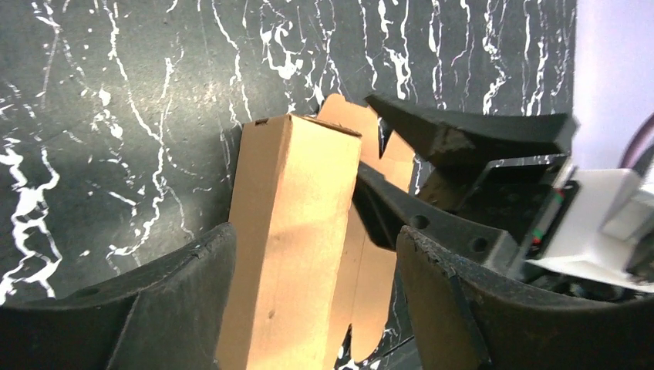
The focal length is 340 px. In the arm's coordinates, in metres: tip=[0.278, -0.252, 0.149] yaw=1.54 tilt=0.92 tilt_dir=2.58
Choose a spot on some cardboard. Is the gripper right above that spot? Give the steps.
Cardboard: at (298, 156)
Where the gripper would land: (271, 211)
Offset right in the image ≈ 0.013 m
Offset up in the image ≈ 0.031 m
Image right, in the arm's axes = (cos(yaw), sin(yaw)) = (cos(1.54), sin(1.54)) = (0.031, 1.000)
Image up, in the arm's axes = (-sin(yaw), cos(yaw)) = (-1.000, 0.031)
Move = offset right · image right + offset up · image up = 0.013 · (0.031, 1.000) + 0.031 · (-1.000, 0.031) = (-0.031, 0.014) m
Goal = tip + move = (0.278, -0.252) + (-0.031, 0.014) = (0.247, -0.238) m
Length of the move = √((-0.031)² + 0.014²) = 0.034 m
Lined up (within 0.02 m)? 0.034 ≥ 0.02, so no
